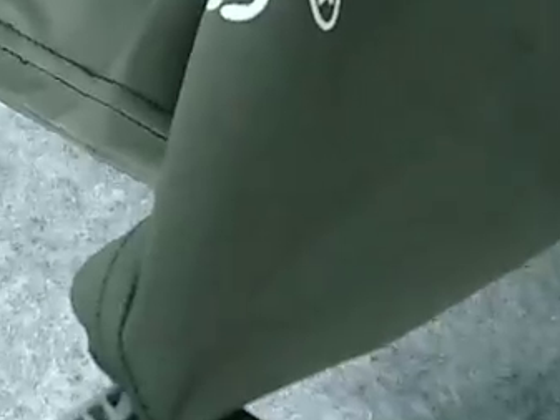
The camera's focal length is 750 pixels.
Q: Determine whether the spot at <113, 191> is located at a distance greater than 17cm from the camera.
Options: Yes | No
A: Yes
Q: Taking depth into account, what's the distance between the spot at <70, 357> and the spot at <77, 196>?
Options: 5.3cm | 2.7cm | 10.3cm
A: 5.3cm
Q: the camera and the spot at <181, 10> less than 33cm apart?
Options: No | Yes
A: Yes
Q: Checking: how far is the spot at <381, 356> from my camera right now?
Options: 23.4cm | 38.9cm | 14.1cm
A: 23.4cm
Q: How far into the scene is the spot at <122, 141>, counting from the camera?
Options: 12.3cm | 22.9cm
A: 22.9cm
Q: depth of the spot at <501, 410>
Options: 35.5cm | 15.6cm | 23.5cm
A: 23.5cm
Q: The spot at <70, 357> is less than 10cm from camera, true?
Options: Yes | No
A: No
